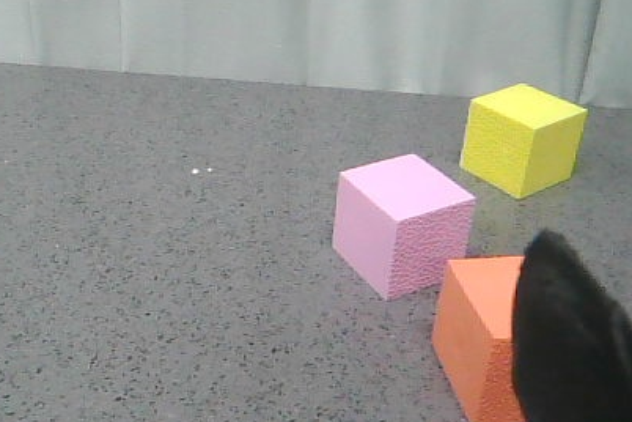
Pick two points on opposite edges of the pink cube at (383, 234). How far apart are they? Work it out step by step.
Actual size ≈ 8.2 cm
Edge pixels: (353, 269), (439, 172)
Apparent size = √((439 - 353)² + (269 - 172)²) = 130 px
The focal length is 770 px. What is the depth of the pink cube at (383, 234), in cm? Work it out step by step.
Depth = focal length × actual size / apparent size = 770 × 8.2 / 130 = 48.6 cm
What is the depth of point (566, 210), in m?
0.57
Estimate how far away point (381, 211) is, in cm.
45.7
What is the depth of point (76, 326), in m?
0.45
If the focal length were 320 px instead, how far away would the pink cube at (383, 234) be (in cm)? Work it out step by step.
Depth = focal length × actual size / apparent size = 320 × 8.2 / 130 = 20.2 cm
